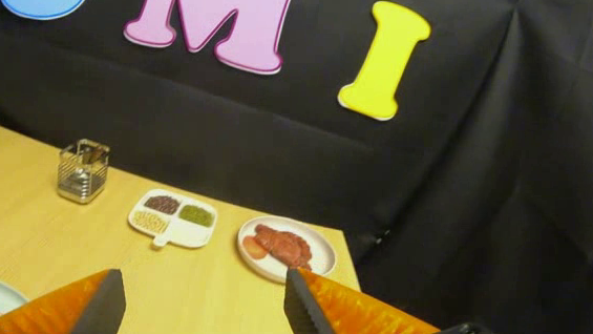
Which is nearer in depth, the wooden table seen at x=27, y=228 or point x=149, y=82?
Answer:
That would be the wooden table seen at x=27, y=228.
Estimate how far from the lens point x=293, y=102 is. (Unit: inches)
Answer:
Roughly 29.0 in from the viewpoint.
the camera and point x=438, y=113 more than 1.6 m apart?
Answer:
no
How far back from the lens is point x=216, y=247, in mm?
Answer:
587 mm, roughly.
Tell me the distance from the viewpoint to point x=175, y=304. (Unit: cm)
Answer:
Depth: 43.1 cm.
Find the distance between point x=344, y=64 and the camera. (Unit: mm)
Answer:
716 mm.
